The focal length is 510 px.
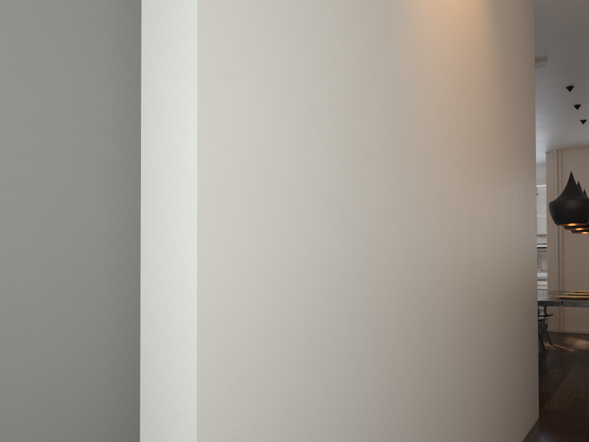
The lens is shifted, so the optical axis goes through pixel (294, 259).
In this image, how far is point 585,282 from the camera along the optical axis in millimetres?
7618

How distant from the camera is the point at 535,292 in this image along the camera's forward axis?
3276 millimetres

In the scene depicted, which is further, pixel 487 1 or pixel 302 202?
pixel 487 1

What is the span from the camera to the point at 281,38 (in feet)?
3.24

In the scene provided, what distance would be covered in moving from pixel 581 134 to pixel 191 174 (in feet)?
24.6

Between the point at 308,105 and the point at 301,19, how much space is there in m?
0.17

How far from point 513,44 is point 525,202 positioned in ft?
2.93

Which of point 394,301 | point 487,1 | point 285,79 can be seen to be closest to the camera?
point 285,79

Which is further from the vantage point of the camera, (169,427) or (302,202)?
(302,202)

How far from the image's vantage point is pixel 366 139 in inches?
50.6

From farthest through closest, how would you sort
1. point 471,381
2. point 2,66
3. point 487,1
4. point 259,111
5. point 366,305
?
point 487,1, point 471,381, point 2,66, point 366,305, point 259,111

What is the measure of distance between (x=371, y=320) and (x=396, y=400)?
281 mm

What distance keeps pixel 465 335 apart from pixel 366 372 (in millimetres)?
865

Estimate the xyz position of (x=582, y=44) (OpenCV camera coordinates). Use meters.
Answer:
(2.34, -1.74, 4.12)

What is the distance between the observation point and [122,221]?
187cm

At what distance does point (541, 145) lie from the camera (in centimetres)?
750

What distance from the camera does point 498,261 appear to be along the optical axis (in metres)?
2.46

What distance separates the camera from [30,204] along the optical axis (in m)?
1.59

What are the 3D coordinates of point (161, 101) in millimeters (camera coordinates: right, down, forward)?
(-221, -262, 844)

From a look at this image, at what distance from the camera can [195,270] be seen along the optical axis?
0.79m

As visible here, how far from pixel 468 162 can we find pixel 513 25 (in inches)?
51.3

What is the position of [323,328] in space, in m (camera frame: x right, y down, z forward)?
(0.06, 0.15, 1.10)

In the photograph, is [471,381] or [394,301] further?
[471,381]
